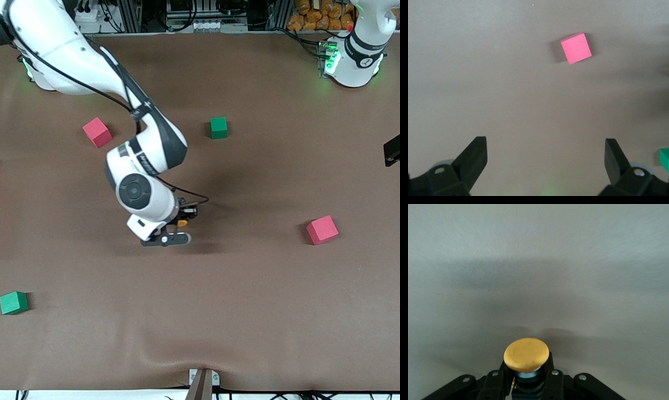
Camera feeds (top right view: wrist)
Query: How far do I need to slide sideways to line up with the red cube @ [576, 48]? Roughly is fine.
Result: 53 mm to the right
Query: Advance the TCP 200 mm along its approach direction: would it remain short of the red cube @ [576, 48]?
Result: yes
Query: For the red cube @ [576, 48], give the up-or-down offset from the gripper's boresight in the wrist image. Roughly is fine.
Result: 95 mm up
